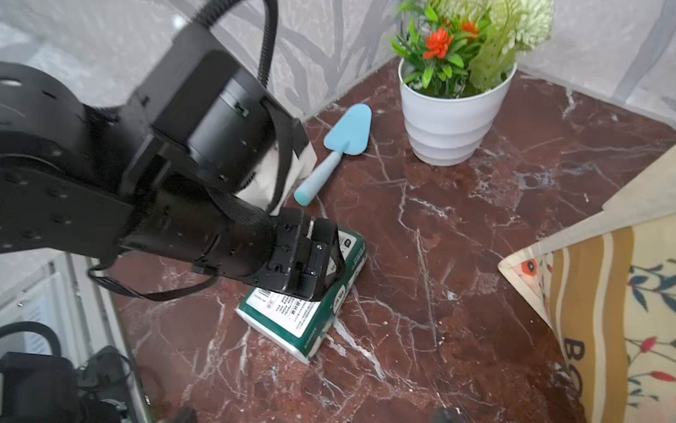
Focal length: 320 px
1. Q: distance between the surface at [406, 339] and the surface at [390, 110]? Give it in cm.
36.1cm
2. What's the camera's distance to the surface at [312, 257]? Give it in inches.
10.3in
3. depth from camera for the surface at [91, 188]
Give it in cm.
13.3cm
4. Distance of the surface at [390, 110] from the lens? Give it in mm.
562mm
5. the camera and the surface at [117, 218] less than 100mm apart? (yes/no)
no
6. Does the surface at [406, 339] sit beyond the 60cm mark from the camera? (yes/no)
no
